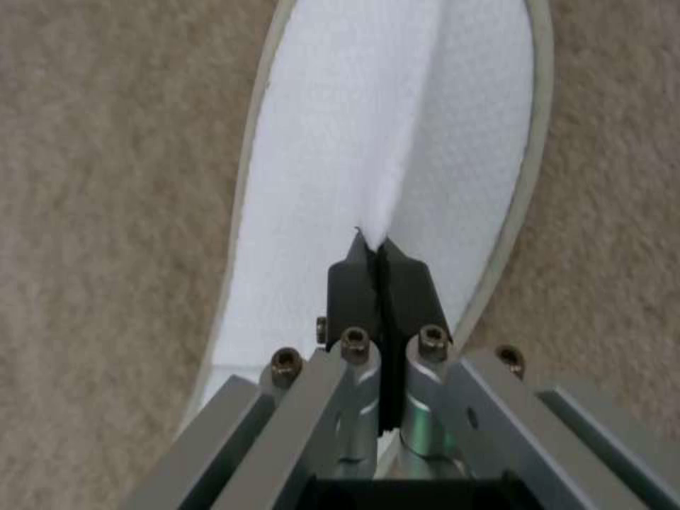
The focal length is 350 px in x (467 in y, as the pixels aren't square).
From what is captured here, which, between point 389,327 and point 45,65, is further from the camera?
point 45,65

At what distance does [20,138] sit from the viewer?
17.3cm

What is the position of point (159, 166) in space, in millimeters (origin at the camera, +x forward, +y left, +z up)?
(174, 93, 34)

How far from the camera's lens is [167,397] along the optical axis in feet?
0.603

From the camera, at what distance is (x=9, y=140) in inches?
6.82

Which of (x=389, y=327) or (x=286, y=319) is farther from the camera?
(x=286, y=319)

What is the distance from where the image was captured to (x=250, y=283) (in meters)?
0.174

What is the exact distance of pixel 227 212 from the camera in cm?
17.6

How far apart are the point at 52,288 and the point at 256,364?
4.42 inches

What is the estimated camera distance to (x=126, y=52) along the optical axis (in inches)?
6.63

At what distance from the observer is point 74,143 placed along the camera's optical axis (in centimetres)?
17.3

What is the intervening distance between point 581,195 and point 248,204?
0.151m

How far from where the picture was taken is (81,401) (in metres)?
0.186

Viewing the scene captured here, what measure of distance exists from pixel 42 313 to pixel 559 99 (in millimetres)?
262

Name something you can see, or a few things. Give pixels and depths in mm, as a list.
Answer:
- white slipper (340, 142): 154 mm

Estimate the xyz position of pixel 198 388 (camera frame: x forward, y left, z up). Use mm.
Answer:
(181, 75, -54)

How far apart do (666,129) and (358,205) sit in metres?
0.120
